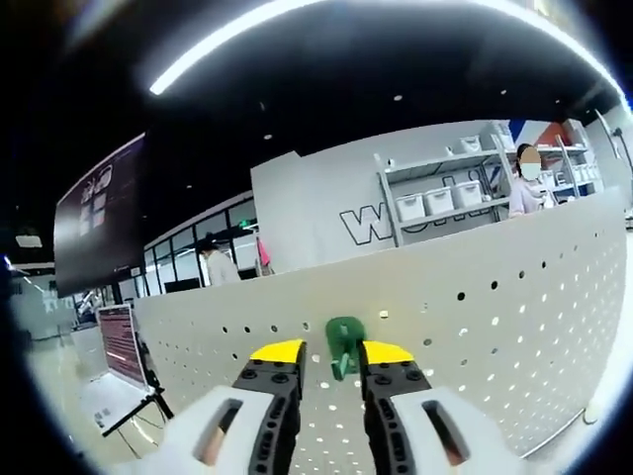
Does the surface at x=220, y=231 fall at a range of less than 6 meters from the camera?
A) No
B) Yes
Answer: B) Yes
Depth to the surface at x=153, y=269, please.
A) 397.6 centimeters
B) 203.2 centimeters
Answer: A) 397.6 centimeters
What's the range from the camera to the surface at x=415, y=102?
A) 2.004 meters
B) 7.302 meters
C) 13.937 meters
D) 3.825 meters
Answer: A) 2.004 meters
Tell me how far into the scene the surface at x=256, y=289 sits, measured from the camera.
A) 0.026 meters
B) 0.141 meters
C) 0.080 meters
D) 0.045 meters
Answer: B) 0.141 meters
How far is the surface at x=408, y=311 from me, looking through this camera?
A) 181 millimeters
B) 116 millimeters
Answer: B) 116 millimeters
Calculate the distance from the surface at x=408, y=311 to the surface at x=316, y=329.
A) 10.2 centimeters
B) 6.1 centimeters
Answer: B) 6.1 centimeters
